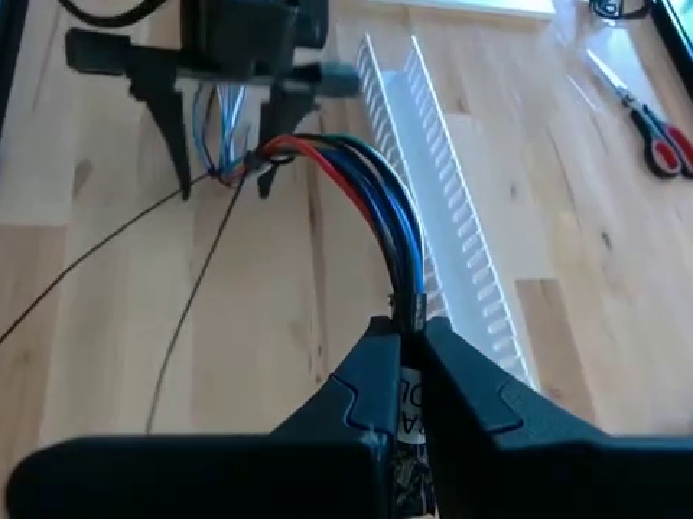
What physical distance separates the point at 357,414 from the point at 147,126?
38.9 cm

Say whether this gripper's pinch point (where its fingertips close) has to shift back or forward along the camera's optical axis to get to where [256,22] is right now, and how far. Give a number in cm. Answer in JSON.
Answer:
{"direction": "forward", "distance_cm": 14.2}

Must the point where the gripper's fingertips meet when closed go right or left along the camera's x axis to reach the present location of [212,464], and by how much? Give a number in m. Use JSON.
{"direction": "left", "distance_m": 0.024}

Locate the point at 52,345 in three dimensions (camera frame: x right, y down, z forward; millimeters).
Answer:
(-191, 56, 310)

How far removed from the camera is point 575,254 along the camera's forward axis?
16.98 inches

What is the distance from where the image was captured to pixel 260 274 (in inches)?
14.16

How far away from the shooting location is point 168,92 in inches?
11.08

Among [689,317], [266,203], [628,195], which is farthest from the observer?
[628,195]

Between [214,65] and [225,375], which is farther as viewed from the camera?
[225,375]

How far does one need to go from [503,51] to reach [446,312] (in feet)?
1.073

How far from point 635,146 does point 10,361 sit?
1.989 feet

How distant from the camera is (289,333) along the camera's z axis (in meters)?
0.346

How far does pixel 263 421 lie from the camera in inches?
12.53

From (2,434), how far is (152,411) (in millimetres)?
83

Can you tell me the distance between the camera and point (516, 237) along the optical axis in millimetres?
424

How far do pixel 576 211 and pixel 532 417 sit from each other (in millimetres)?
446

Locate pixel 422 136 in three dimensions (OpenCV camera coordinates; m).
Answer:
(0.073, -0.118, 0.447)

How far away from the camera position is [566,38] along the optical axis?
555mm

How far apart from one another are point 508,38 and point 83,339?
20.59 inches

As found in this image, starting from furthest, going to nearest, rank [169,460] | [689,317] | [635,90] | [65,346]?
[635,90], [689,317], [65,346], [169,460]

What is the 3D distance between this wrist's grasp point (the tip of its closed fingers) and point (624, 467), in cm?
7.6

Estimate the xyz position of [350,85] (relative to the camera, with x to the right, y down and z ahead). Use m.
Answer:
(0.003, -0.121, 0.325)

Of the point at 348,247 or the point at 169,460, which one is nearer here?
the point at 169,460

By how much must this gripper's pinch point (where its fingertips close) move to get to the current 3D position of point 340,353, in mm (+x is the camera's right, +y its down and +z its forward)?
(-19, 51, 239)

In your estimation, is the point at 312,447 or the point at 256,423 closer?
the point at 312,447

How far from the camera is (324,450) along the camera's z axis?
0.034m

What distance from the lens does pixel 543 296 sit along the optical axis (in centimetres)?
40.6
